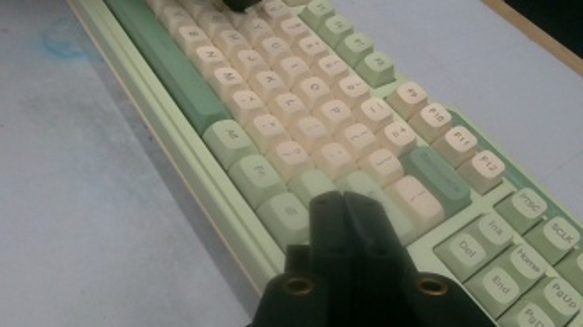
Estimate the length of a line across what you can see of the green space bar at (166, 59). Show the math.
Real size ≈ 1.7 cm
Edges: (153, 69), (179, 50)
Apparent size = sqrt((179 - 153)^2 + (69 - 50)^2) = 32 px
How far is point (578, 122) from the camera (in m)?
0.321
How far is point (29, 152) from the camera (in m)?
0.176
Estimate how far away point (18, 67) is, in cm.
20.4
